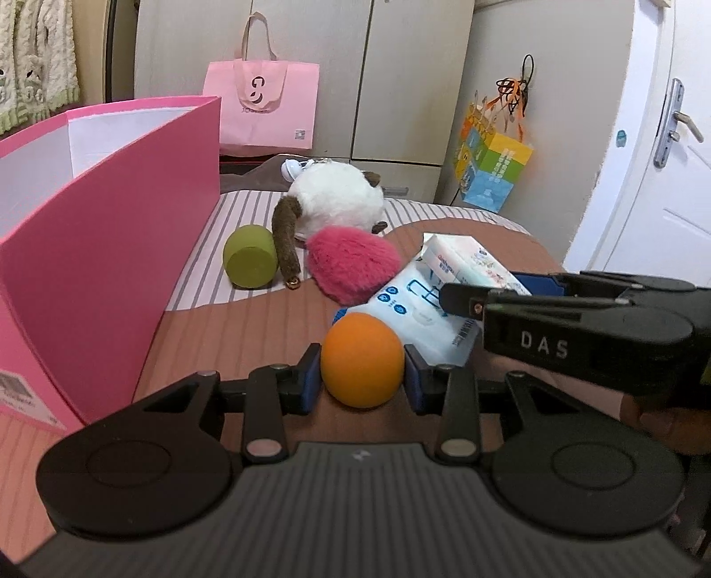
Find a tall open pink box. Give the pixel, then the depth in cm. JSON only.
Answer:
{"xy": [101, 230], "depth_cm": 10.4}

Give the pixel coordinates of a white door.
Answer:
[656,173]

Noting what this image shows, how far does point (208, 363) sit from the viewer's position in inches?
6.42

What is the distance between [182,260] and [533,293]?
0.244 metres

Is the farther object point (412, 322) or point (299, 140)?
point (299, 140)

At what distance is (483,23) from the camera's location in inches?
32.07

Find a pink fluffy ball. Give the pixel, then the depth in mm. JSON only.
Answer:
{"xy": [352, 266], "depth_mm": 212}

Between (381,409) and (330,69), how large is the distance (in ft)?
3.141

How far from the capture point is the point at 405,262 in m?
0.280

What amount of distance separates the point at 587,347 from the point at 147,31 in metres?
1.115

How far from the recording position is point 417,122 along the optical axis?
39.70 inches

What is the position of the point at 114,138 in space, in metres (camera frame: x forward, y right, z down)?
(0.260, -0.260, -0.145)

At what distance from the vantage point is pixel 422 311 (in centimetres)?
19.6

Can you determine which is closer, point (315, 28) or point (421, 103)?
point (315, 28)

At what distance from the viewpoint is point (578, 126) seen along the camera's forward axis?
527 mm

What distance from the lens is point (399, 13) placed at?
0.768 metres

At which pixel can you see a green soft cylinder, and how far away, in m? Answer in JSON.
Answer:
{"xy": [249, 262], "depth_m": 0.205}

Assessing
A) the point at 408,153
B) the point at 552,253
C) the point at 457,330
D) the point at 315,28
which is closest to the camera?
the point at 457,330

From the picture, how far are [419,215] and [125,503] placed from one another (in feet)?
1.186

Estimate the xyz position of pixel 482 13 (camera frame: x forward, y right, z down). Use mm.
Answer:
(808, 418, -887)

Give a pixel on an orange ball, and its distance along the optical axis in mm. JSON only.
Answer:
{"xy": [362, 359], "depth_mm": 133}

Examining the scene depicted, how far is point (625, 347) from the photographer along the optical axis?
0.069 metres
